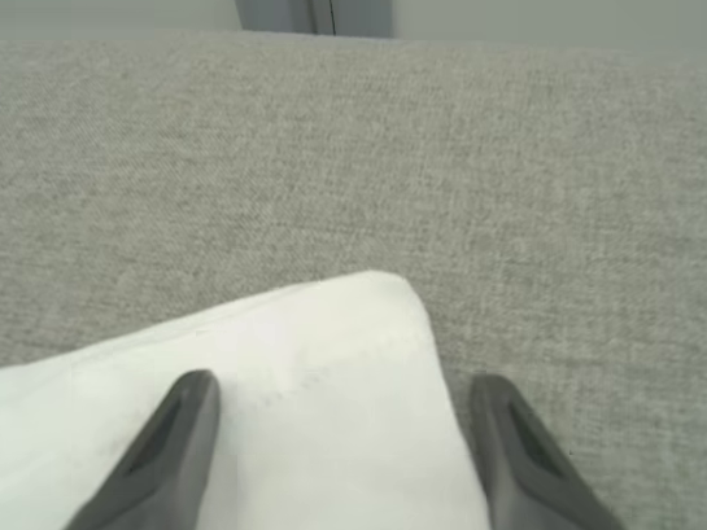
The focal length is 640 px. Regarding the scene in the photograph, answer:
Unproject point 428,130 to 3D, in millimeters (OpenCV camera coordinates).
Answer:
(19, -33, 165)

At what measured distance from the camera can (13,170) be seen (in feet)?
0.553

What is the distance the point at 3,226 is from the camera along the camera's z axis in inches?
6.11

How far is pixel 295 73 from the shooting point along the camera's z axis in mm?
185

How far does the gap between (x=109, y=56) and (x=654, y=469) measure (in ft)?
0.604

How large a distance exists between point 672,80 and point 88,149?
0.151m

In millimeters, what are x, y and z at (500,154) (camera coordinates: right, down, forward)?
(35, -26, 157)

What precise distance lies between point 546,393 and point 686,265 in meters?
0.042

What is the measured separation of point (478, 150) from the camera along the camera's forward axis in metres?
0.158

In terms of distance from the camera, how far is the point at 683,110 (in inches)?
6.37

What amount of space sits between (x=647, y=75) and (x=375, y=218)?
8.3 centimetres

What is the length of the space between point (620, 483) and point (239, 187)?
4.12 inches

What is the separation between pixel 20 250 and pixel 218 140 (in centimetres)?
5.6

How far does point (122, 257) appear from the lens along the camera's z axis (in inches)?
5.69

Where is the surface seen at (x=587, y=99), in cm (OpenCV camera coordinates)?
(5.8, -4.1, 16.7)

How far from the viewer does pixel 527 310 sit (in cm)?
12.7

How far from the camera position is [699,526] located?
0.098 metres

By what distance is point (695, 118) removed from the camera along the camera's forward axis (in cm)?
16.0
